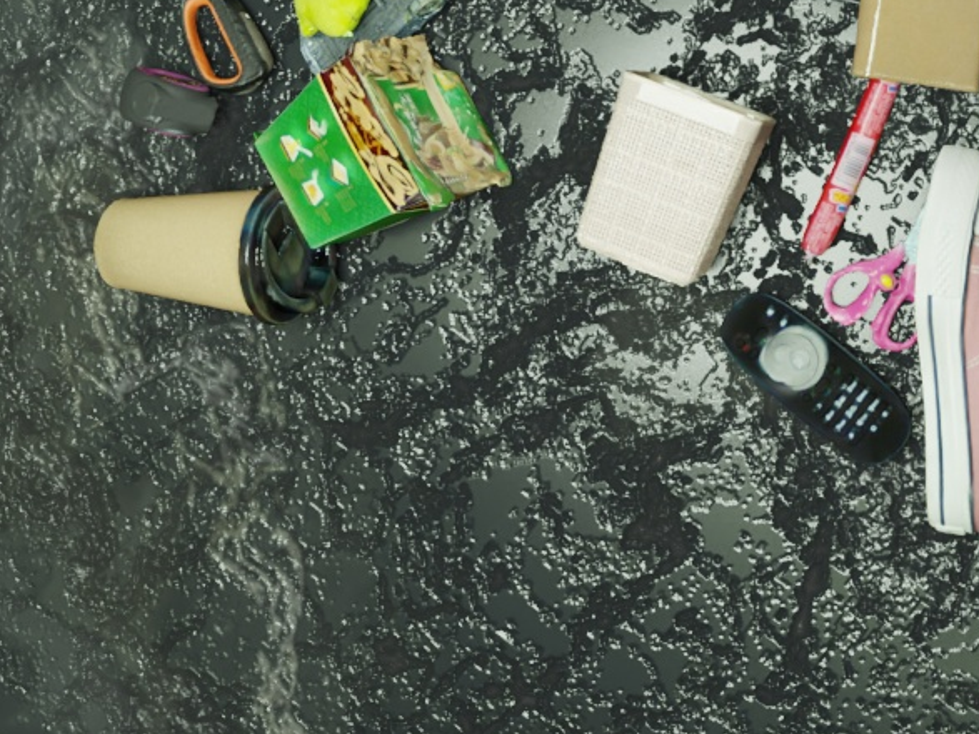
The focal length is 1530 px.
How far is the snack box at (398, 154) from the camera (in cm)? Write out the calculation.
Opposite edges: (280, 193), (469, 92)
Real span parallel to the image plane ≈ 13.6 cm
Span in the image = √((469 − 280)² + (193 − 92)²) = 214 px
Distance = focal length × real span ÷ span in the image = 1530 × 13.6 ÷ 214 = 97.2 cm
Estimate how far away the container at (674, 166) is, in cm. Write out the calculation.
Opposite edges: (697, 88), (632, 270)
Real span parallel to the image plane ≈ 12.0 cm
Span in the image = √((697 − 632)² + (270 − 88)²) = 193 px
Distance = focal length × real span ÷ span in the image = 1530 × 12.0 ÷ 193 = 95.1 cm
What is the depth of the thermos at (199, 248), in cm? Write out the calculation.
Opposite edges: (99, 274), (335, 257)
Real span parallel to the image plane ≈ 15.4 cm
Span in the image = √((335 − 99)² + (274 − 257)²) = 237 px
Distance = focal length × real span ÷ span in the image = 1530 × 15.4 ÷ 237 = 99.4 cm
